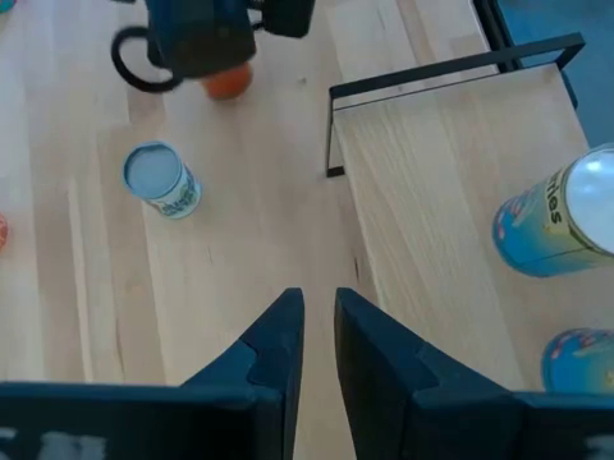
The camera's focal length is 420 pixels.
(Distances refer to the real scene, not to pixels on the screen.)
Operator: Could you work out the distance between the point at (78, 440) and the point at (608, 47)? No need to be exact. Reply in plain English.
Robot: Somewhere around 188 centimeters.
Operator: Find the depth of the point at (608, 47). No need to be exact. Reply in plain English.
Robot: Looks like 147 centimeters.
Operator: Need depth of the point at (207, 64) from the camera. No need to be exact. Reply in plain English.
Robot: Roughly 25 centimeters from the viewpoint.
Operator: Where along the depth axis is the point at (78, 440), counting from the camera? No need to be exact. Reply in plain English.
Robot: The camera is 3 centimeters from the point at (78, 440).
Operator: Quick one: the point at (449, 165) nearer the lens than the point at (30, 146)?
Robot: Yes
